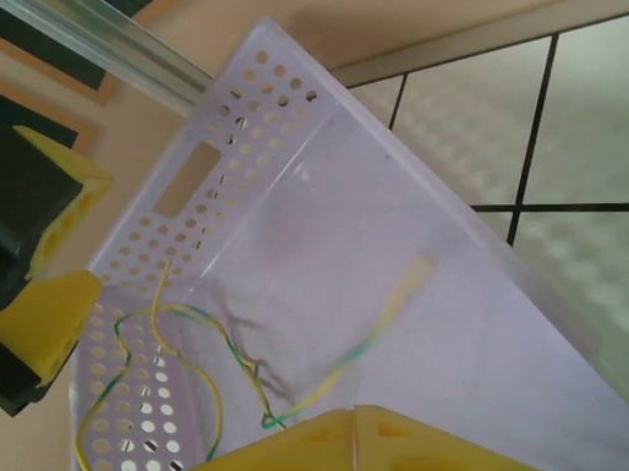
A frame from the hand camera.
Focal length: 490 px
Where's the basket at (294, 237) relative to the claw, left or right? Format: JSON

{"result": "left"}

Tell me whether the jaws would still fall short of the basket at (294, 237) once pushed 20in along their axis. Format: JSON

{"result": false}

